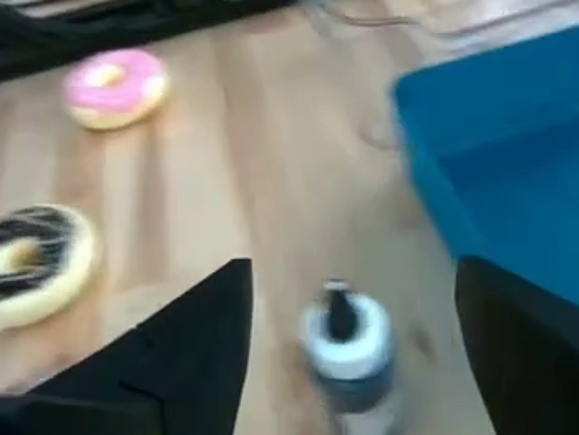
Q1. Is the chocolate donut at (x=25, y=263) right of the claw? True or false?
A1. false

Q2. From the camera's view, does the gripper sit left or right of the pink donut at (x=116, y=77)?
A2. right

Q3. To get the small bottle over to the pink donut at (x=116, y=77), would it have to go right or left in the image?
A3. left

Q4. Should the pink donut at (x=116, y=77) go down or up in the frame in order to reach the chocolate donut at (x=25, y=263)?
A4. down

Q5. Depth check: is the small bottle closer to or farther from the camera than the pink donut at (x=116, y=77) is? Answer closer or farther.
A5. closer

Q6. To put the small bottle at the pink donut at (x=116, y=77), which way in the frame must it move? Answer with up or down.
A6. up

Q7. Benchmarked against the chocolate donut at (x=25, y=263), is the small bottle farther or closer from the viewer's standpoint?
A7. closer

